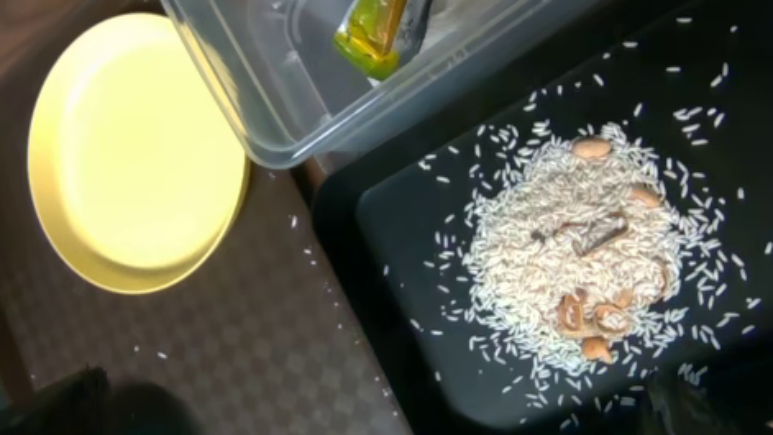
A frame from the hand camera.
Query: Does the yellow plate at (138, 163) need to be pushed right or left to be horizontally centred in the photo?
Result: Right
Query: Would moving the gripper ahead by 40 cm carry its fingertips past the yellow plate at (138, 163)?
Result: Yes
